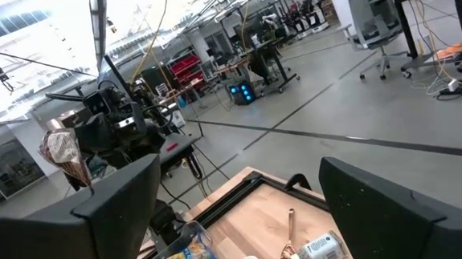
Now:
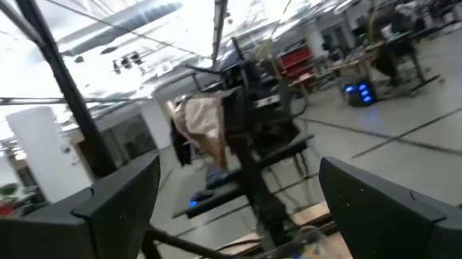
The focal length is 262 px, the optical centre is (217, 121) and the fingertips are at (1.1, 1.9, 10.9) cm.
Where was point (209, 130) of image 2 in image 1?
[72, 158]
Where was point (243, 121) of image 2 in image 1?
[109, 142]
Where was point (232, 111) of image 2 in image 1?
[97, 134]
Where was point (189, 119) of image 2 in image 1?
[53, 151]
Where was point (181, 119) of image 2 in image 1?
[46, 152]
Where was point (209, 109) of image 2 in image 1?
[67, 140]
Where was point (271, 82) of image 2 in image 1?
[126, 106]
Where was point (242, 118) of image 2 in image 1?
[107, 139]
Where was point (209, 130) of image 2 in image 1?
[72, 158]
